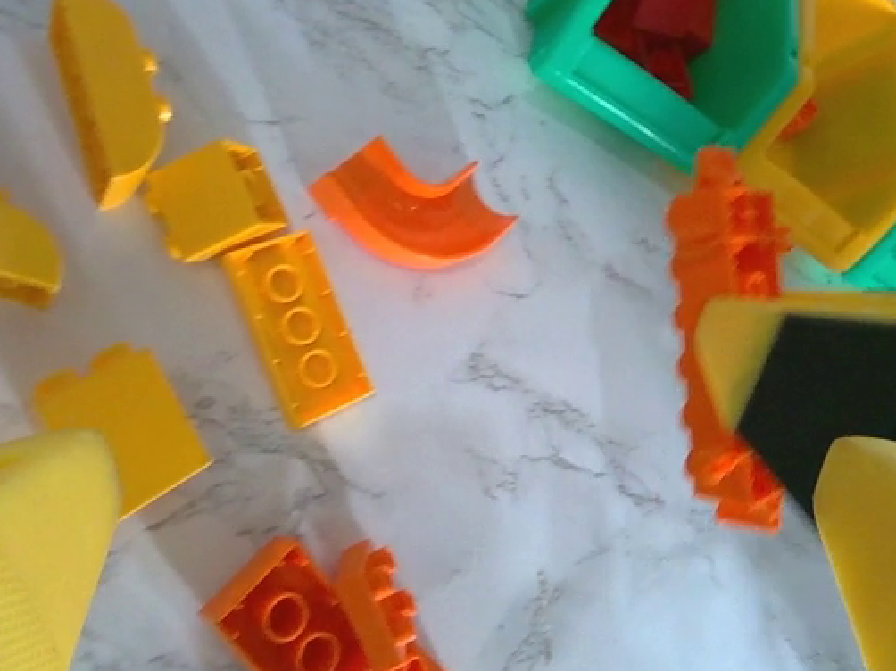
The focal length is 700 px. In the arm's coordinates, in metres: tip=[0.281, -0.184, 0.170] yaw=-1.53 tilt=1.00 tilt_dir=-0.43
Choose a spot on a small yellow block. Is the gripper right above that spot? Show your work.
Small yellow block: at (127, 398)
Where the gripper would land: (208, 477)
Error right in the picture ≈ -0.024 m
Error up in the picture ≈ 0.020 m
Picture right, in the arm's axes = (cos(yaw), sin(yaw)) = (cos(-1.53), sin(-1.53)) = (0.041, -0.999)
Picture up, in the arm's axes = (-sin(yaw), cos(yaw)) = (0.999, 0.041)
Move = error right × picture right + error up × picture up = -0.024 × (0.041, -0.999) + 0.020 × (0.999, 0.041) = (0.019, 0.025) m
Target = tip + move = (0.281, -0.184) + (0.019, 0.025) = (0.300, -0.159) m
Length of the move = √(0.019² + 0.025²) = 0.031 m
Lined up (within 0.02 m)? 0.031 ≥ 0.02, so no
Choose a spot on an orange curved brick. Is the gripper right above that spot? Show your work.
Orange curved brick: at (734, 245)
Where the gripper would land: (208, 477)
Error right in the picture ≈ 0.122 m
Error up in the picture ≈ 0.068 m
Picture right, in the arm's axes = (cos(yaw), sin(yaw)) = (cos(-1.53), sin(-1.53)) = (0.041, -0.999)
Picture up, in the arm's axes = (-sin(yaw), cos(yaw)) = (0.999, 0.041)
Move = error right × picture right + error up × picture up = 0.122 × (0.041, -0.999) + 0.068 × (0.999, 0.041) = (0.073, -0.119) m
Target = tip + move = (0.281, -0.184) + (0.073, -0.119) = (0.354, -0.303) m
Length of the move = √(0.073² + (-0.119)²) = 0.140 m
Lined up (within 0.02 m)? 0.140 ≥ 0.02, so no
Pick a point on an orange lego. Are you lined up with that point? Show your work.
Orange lego: at (416, 223)
Where the gripper would land: (208, 477)
Error right in the picture ≈ 0.074 m
Error up in the picture ≈ 0.099 m
Picture right, in the arm's axes = (cos(yaw), sin(yaw)) = (cos(-1.53), sin(-1.53)) = (0.041, -0.999)
Picture up, in the arm's axes = (-sin(yaw), cos(yaw)) = (0.999, 0.041)
Move = error right × picture right + error up × picture up = 0.074 × (0.041, -0.999) + 0.099 × (0.999, 0.041) = (0.102, -0.070) m
Target = tip + move = (0.281, -0.184) + (0.102, -0.070) = (0.383, -0.254) m
Length of the move = √(0.102² + (-0.070)²) = 0.124 m
Lined up (within 0.02 m)? 0.124 ≥ 0.02, so no
